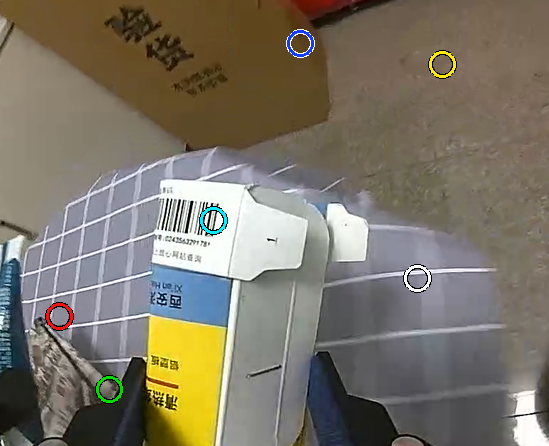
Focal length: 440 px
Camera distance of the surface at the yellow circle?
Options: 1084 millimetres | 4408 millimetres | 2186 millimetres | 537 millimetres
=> 1084 millimetres
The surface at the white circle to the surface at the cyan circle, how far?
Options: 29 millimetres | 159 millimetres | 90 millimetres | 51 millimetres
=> 159 millimetres
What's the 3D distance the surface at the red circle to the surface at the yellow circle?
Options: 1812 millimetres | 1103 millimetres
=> 1103 millimetres
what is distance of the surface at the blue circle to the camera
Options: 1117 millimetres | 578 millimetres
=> 1117 millimetres
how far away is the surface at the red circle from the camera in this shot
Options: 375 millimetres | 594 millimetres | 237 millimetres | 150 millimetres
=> 375 millimetres
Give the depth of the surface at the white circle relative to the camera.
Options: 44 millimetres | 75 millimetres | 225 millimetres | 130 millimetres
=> 225 millimetres
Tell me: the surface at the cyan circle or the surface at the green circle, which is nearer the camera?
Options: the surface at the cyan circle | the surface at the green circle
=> the surface at the cyan circle
